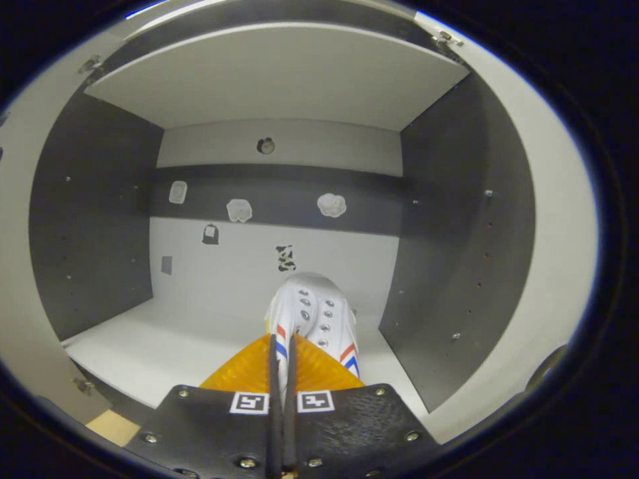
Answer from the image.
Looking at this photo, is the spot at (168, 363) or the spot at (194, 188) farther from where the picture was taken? Looks like the spot at (194, 188).
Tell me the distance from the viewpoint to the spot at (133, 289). Roughly 11.5 in.
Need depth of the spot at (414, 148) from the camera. I'd say 12.0 in.
